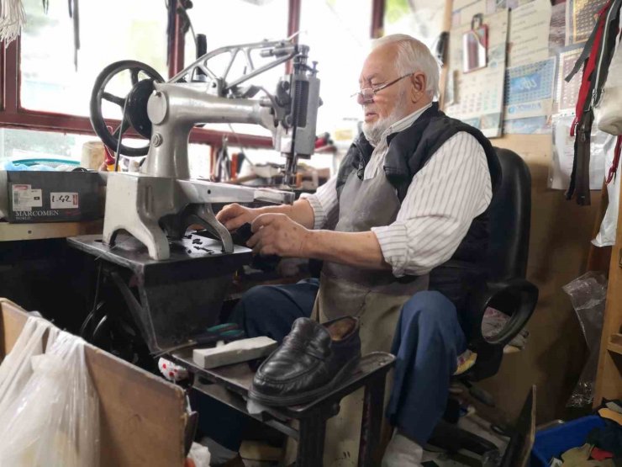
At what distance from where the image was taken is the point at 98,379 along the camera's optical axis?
0.90 m

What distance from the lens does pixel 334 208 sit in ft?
5.25

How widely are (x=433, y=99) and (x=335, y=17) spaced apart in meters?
1.64

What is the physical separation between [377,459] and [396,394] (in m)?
0.17

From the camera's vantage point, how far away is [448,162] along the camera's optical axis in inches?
47.5

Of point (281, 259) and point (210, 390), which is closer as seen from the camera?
point (210, 390)

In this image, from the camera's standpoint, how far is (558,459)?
1.37 meters

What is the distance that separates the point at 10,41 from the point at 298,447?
164 centimetres

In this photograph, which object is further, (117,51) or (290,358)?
(117,51)

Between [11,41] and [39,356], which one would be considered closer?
[39,356]

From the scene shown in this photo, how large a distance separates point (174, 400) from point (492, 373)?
950 millimetres

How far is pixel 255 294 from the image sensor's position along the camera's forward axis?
4.43ft

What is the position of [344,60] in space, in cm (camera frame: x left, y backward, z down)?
(-20, -289, -102)

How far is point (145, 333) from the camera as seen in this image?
1034 mm

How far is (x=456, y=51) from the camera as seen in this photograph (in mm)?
2207

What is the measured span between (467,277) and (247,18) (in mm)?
1839

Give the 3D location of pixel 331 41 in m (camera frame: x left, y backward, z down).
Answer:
(-0.12, -2.85, -1.12)

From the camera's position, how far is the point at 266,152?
8.63ft

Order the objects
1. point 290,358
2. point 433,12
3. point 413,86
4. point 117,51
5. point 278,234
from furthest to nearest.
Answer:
point 433,12 > point 117,51 > point 413,86 > point 278,234 > point 290,358

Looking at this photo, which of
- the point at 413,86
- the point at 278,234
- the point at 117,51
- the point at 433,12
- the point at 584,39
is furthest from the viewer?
the point at 433,12

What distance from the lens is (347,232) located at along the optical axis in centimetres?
126

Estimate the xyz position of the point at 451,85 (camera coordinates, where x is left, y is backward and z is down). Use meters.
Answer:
(-0.64, -2.22, -0.67)

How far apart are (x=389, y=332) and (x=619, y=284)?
734mm
